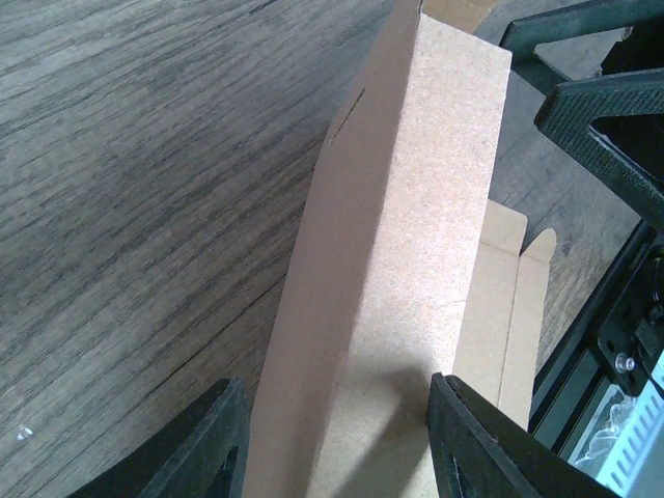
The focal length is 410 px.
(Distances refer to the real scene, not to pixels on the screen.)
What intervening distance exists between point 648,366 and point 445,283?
332mm

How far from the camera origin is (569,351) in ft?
1.001

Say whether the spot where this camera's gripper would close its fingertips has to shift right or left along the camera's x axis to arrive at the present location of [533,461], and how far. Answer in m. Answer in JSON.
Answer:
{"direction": "right", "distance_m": 0.028}

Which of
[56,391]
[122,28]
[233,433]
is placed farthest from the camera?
[122,28]

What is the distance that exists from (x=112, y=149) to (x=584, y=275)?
1.108 ft

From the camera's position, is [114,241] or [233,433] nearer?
[233,433]

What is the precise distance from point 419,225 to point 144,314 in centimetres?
14.7

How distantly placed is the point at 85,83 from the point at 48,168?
0.143 feet

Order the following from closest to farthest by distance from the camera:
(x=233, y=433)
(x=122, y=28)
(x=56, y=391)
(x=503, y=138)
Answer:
(x=233, y=433) → (x=56, y=391) → (x=122, y=28) → (x=503, y=138)

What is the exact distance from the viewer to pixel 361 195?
113mm

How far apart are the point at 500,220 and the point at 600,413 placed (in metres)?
0.172

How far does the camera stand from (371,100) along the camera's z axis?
0.134 metres

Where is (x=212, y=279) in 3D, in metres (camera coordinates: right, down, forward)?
(-0.062, 0.013, 0.202)

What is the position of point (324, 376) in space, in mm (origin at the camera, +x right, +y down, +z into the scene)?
(-3, 30, 98)

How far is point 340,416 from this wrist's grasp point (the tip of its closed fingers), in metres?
0.007

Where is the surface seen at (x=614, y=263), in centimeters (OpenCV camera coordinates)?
(23.4, 0.9, 33.8)

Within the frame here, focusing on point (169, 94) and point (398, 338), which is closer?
point (398, 338)

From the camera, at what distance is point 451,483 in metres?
0.079

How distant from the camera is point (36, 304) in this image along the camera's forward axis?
0.171 metres

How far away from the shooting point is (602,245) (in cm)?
33.5

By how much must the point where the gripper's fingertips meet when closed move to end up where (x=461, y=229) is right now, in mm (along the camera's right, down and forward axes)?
(30, -40, 6)

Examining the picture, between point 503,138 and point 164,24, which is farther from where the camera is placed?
point 503,138

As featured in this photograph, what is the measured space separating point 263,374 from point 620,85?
18.3 cm

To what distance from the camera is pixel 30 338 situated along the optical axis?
0.169 meters

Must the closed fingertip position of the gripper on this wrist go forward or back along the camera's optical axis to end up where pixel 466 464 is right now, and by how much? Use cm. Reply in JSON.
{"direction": "back", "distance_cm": 2.8}

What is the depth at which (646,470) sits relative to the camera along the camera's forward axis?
1.080ft

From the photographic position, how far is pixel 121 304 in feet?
0.606
